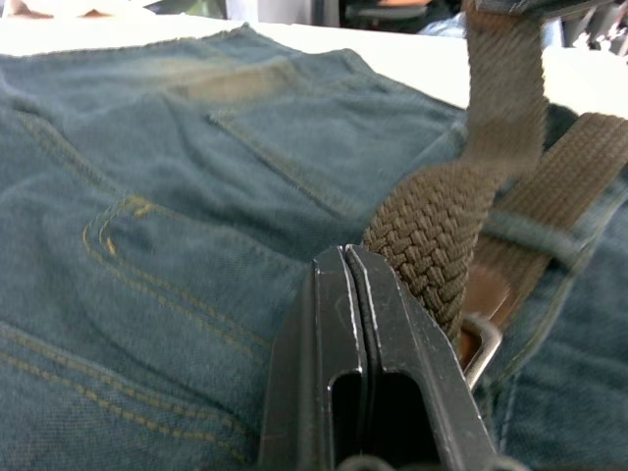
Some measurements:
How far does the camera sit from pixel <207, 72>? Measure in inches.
Pixel <207, 72> has a depth from the camera of 13.3 in.
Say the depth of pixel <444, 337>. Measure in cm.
In camera coordinates, pixel <444, 337> has a depth of 6.8 cm.
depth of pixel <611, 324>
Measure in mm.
Pixel <611, 324> is at a depth of 144 mm.
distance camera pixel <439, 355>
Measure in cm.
The camera is separated from pixel <439, 355> by 6.4 cm.
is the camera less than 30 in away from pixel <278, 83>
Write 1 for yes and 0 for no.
1
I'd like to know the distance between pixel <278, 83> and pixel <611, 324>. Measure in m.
The segment joining pixel <278, 83> and pixel <611, 324> has a length of 0.271 m.
